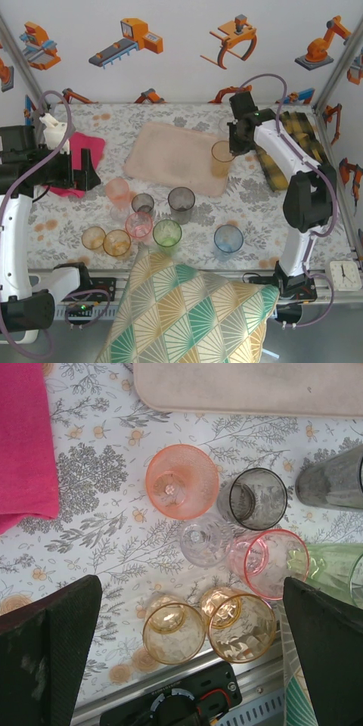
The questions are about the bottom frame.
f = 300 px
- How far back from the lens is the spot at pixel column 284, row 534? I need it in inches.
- Around 14 in.
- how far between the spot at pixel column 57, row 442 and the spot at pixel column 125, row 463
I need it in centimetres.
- Estimated: 9 cm.
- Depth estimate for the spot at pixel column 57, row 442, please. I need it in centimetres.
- Its depth is about 37 cm.
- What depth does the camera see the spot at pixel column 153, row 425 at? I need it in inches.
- I'd say 15 in.
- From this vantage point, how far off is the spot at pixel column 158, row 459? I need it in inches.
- The spot at pixel column 158, row 459 sits about 12 in away.
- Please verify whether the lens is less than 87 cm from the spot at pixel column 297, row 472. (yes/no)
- Yes.
